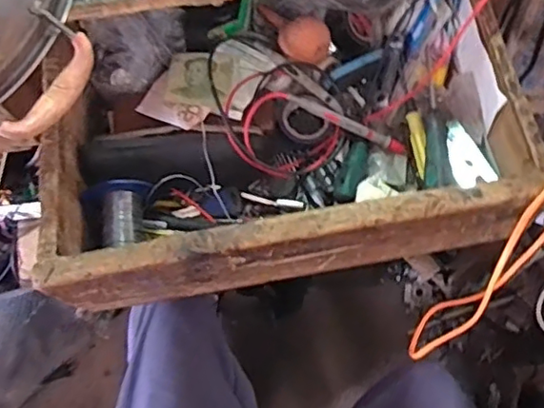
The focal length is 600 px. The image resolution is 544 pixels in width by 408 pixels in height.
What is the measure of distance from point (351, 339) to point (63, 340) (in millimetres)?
525

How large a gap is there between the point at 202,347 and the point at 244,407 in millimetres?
76

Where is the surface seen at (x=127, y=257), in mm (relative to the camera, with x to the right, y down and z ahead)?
(-104, 37, 447)

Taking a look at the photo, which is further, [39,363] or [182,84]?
[39,363]

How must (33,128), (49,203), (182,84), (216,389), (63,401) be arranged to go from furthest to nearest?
(63,401)
(216,389)
(182,84)
(49,203)
(33,128)

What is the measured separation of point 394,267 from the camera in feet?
3.755

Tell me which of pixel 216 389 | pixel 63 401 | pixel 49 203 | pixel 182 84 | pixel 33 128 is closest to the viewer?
pixel 33 128

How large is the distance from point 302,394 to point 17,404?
0.496 m

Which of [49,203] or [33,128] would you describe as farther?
[49,203]

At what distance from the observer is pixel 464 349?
1.026m

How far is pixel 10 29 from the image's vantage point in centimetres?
40.1

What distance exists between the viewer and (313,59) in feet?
1.882

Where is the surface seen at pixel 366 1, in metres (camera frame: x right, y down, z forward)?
(0.093, -0.201, 0.571)

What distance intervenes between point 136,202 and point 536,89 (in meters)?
0.475

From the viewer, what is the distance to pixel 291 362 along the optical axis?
3.662ft

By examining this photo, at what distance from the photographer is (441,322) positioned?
42.74 inches

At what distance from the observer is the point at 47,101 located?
427mm

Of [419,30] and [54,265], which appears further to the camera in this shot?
[419,30]

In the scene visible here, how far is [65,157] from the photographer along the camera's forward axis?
501mm

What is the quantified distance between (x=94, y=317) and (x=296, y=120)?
0.741 metres

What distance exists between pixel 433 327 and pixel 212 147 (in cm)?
70.5

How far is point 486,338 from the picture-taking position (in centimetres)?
101.1

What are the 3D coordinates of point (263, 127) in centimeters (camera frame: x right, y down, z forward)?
(-0.8, -7.1, 54.8)
